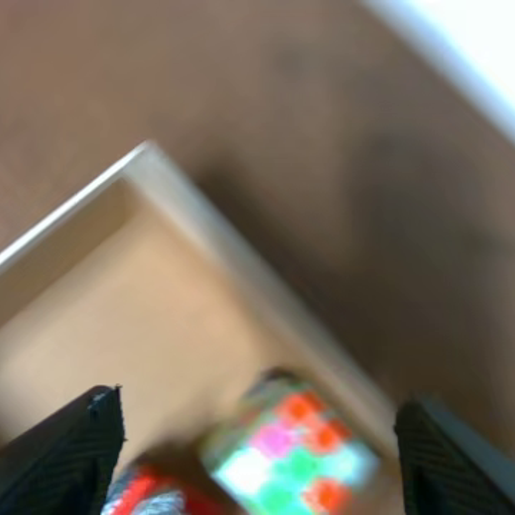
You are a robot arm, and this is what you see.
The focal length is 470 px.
What's the straight-line gap from fingertip to the multicoloured cube at pixel (x=286, y=458)?
[A] 46.9 centimetres
[B] 87.0 centimetres
[C] 13.7 centimetres
[D] 25.3 centimetres

[C] 13.7 centimetres

